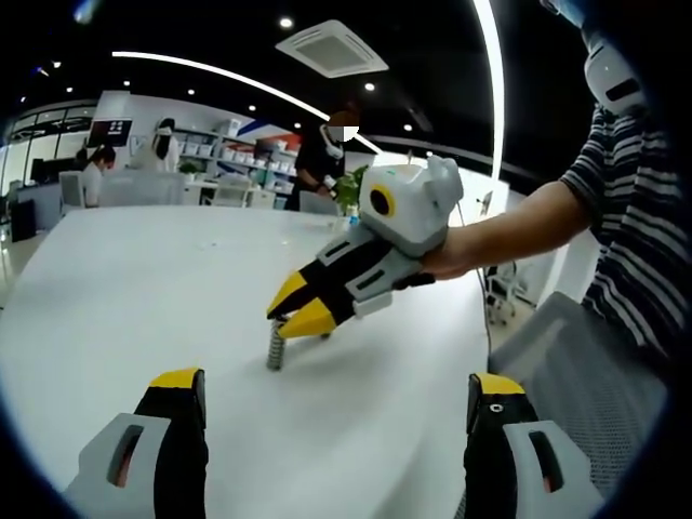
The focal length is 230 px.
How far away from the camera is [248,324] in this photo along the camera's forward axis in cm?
25.6

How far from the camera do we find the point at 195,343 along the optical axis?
19.3 centimetres

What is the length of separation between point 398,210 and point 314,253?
0.47 m

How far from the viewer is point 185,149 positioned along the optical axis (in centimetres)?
357.1

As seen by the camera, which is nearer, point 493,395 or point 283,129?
point 493,395

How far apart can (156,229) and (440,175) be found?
66.2cm

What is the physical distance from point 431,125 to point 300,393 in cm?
488.0

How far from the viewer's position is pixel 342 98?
361.5 cm

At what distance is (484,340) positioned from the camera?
0.36 metres

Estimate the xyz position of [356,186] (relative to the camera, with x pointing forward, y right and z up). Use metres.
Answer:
(0.923, 0.062, 0.345)

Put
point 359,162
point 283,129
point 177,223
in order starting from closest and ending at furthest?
1. point 177,223
2. point 283,129
3. point 359,162

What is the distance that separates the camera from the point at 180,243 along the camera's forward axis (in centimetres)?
42.8

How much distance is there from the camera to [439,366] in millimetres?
266

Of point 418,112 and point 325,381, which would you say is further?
point 418,112

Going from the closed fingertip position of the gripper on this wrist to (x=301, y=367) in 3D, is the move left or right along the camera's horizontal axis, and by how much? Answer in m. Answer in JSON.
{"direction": "left", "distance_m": 0.045}

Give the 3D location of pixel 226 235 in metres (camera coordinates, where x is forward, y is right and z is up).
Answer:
(0.585, -0.326, 0.093)

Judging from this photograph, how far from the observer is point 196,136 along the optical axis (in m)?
3.62

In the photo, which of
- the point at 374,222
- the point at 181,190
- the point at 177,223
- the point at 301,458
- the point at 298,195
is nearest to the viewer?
the point at 301,458

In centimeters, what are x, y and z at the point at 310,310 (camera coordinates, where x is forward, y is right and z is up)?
(18.1, -2.5, -3.4)

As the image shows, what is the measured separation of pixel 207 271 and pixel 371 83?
402.0 centimetres

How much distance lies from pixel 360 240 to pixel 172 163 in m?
2.55

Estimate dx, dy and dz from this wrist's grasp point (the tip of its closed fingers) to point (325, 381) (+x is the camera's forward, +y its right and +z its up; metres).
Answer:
(0.090, -0.019, -0.053)

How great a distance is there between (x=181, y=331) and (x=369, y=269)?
213 millimetres

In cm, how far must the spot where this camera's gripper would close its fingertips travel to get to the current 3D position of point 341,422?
8.5

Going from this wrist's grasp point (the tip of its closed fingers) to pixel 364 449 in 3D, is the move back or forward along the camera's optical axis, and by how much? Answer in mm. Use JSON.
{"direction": "forward", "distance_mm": 22}

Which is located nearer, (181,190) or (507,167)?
(181,190)

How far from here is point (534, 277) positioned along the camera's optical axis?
11.620ft
